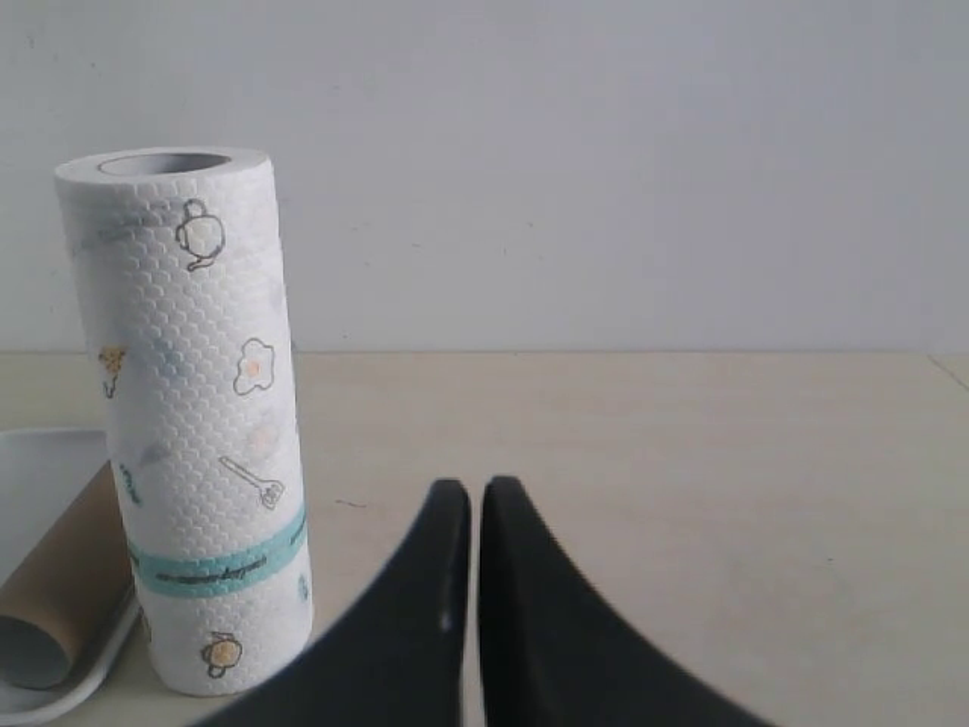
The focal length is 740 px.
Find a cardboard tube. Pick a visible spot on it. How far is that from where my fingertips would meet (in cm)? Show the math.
Where the fingertips would meet: at (478, 529), depth ≈ 12.0 cm
Cardboard tube: at (58, 599), depth ≈ 36.9 cm
Ahead = object depth - fingertip depth = 36.9 - 12.0 = 24.9 cm
Right of the fingertips ≈ -20.7 cm
Down from the fingertips ≈ 9.9 cm
Distance = sqrt(ahead^2 + right^2 + down^2) = sqrt(24.9^2 + (-20.7)^2 + 9.9^2) = 33.9 cm
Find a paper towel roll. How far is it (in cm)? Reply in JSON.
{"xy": [173, 227], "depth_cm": 28.0}
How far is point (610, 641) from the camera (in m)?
0.073
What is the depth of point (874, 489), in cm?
50.7
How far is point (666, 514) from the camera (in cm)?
48.5
